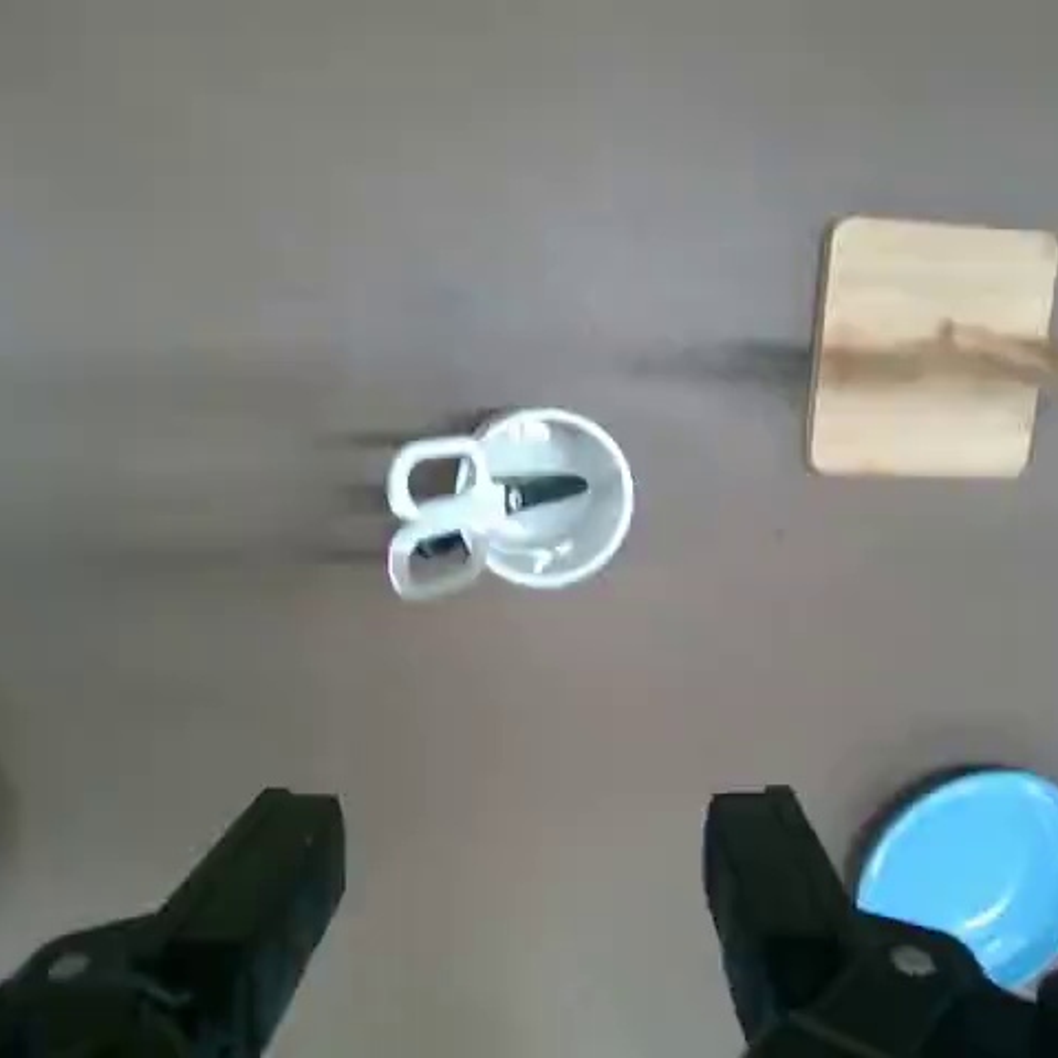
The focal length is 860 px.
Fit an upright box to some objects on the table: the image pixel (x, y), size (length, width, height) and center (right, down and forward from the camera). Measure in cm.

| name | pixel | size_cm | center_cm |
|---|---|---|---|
| white cup | [558, 545] | [12.5, 9.2, 13.1] | [-0.9, -1.7, 47.6] |

